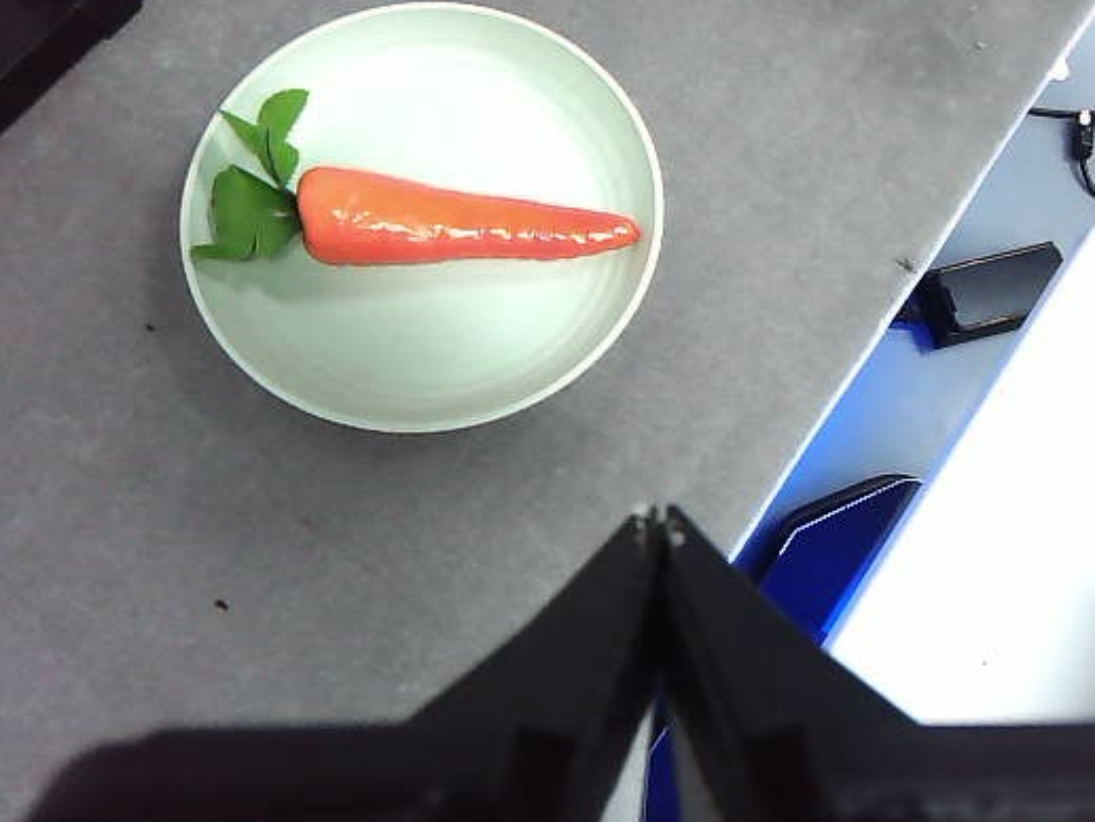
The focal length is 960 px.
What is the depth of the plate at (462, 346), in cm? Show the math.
Real span ≈ 19.5 cm
Edges: (421, 5), (421, 431)
Span in the image = 431 − 5 = 426 px
Distance = focal length × real span / span in the image = 960 × 19.5 / 426 = 43.9 cm
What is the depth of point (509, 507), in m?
0.396
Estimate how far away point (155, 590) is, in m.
0.378
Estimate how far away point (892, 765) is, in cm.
5.4
